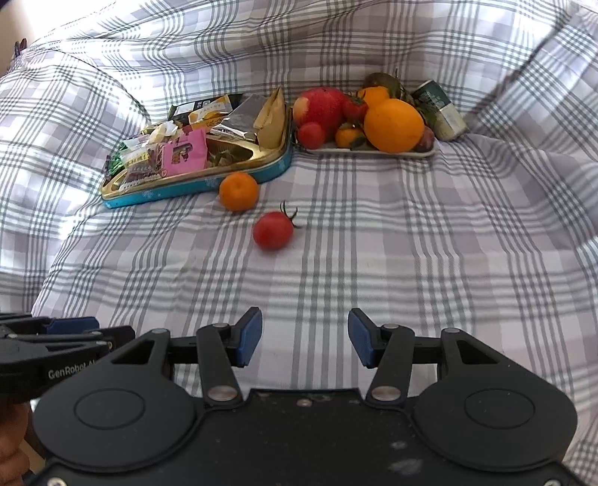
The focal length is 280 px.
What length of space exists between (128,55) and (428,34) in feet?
1.557

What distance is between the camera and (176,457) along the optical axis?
3.6cm

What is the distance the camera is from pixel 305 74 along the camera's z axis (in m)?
0.399

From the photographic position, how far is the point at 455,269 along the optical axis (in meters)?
0.220

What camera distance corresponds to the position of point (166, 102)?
1.420ft

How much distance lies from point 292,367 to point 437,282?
0.444ft

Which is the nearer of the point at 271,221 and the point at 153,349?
the point at 153,349

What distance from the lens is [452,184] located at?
0.952ft

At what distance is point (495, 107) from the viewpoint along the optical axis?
0.295m

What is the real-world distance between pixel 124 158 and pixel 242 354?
1.208 ft

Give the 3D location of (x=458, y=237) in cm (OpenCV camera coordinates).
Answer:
(14.7, -0.9, 24.1)

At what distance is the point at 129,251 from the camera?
282 millimetres

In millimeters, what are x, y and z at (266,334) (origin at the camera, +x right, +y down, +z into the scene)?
(-30, 68, 208)

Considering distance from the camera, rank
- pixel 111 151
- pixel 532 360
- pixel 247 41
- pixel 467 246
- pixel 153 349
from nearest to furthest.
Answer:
pixel 153 349 < pixel 532 360 < pixel 467 246 < pixel 247 41 < pixel 111 151

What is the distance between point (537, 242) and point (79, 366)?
38.3 centimetres

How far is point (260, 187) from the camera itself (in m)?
0.316

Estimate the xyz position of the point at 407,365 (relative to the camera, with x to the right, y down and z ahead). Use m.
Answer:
(0.028, 0.032, 0.068)

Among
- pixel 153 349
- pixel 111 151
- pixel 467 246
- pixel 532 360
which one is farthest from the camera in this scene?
pixel 111 151

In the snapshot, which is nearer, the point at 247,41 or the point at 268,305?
the point at 268,305

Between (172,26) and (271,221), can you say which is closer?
(271,221)

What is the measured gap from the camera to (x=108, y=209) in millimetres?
348

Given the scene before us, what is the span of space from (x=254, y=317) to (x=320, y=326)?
100 mm

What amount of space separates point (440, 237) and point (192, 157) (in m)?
0.310
